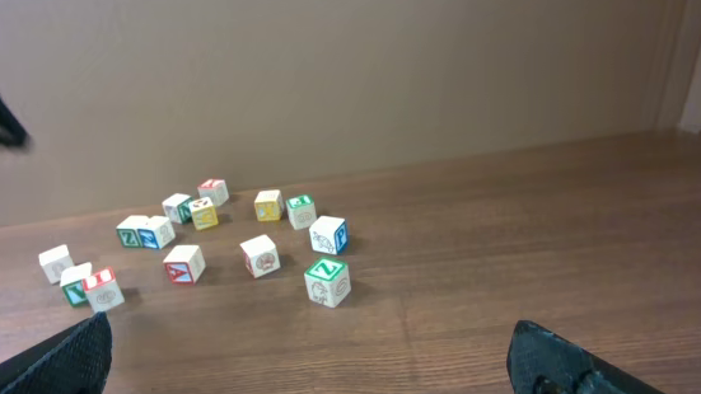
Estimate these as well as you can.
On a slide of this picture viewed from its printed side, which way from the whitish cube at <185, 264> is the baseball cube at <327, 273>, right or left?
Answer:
Right
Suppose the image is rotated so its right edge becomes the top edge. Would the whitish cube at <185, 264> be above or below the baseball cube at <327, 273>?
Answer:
Below
